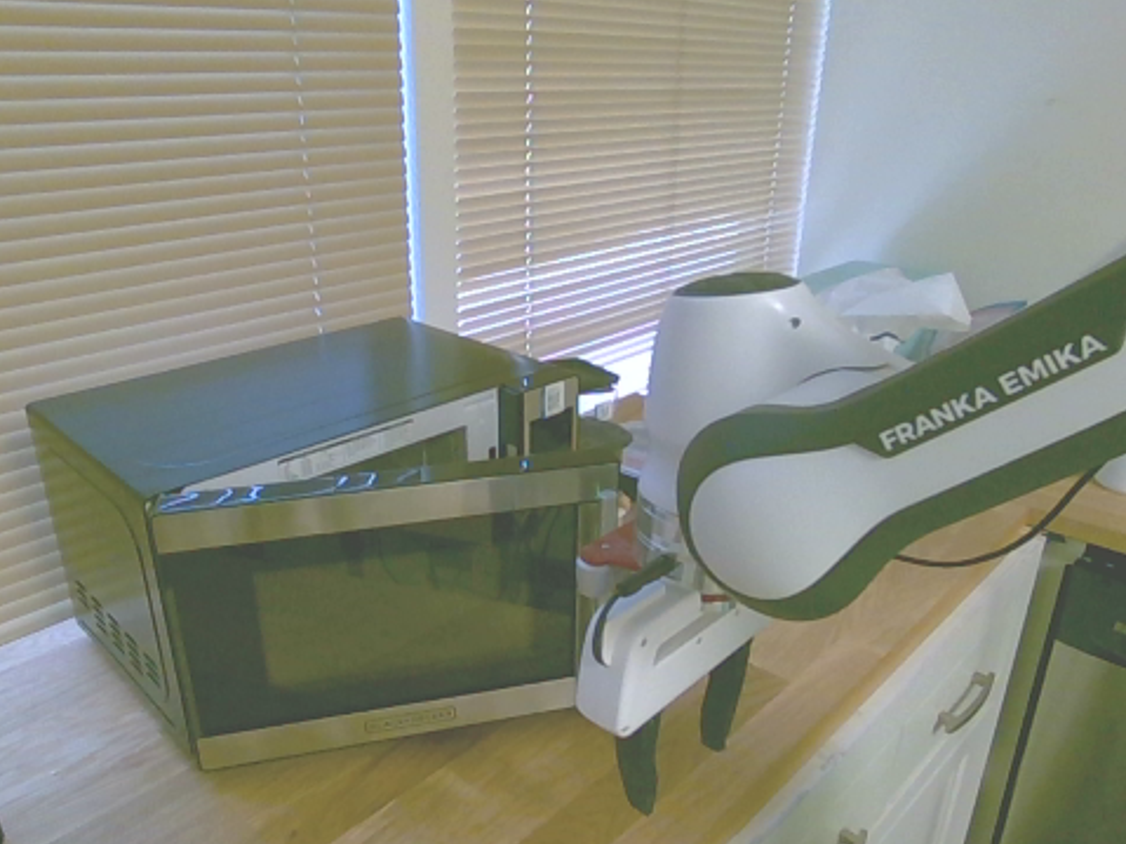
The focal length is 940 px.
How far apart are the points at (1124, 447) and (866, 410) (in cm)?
8.7
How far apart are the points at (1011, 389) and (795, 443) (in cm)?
8.2
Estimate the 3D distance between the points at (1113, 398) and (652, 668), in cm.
28.8
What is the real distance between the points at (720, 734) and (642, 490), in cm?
22.2
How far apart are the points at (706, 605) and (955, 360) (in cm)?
24.7
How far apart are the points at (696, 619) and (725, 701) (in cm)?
12.0
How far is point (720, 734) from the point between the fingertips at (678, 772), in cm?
4.3
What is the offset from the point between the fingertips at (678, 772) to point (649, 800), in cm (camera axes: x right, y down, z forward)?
-2.7, 0.4, -4.4
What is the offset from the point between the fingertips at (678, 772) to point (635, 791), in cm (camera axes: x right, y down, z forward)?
-3.5, 0.0, -3.9
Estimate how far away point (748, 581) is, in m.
0.41
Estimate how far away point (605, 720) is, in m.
0.54
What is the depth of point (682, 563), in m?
0.54
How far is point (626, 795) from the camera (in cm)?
62.7
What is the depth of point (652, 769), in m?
0.60
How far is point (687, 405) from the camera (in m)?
0.51
